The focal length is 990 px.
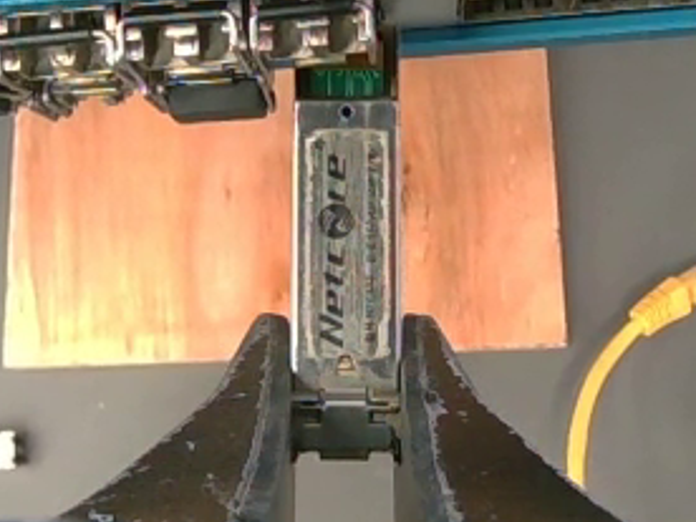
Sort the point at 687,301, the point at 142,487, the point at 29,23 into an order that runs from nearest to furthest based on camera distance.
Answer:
the point at 142,487
the point at 29,23
the point at 687,301

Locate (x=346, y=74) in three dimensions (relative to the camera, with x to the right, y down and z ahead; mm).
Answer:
(0, -24, 123)

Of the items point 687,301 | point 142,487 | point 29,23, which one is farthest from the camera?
point 687,301

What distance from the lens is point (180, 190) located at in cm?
40.1

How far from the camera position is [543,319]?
376 millimetres

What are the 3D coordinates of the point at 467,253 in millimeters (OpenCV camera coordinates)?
(47, -3, 383)

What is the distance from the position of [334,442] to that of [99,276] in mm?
290

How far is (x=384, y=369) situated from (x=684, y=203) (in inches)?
11.47

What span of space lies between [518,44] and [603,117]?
270 millimetres

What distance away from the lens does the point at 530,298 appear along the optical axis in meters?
0.377

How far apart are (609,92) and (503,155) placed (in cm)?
5.3

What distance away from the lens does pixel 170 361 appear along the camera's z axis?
1.288 ft

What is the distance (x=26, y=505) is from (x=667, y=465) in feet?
0.818

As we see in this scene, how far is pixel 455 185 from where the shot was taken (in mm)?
387

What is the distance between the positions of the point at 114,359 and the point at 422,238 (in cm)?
13.0

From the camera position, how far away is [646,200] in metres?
0.386

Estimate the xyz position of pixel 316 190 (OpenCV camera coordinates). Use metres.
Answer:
(-0.004, -0.009, 0.124)

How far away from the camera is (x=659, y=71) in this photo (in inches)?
15.46

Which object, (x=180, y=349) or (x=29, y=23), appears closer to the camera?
(x=29, y=23)

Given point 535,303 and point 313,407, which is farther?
point 535,303

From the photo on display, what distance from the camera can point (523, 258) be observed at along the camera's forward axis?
38.0cm

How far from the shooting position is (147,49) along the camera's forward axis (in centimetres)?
11.3
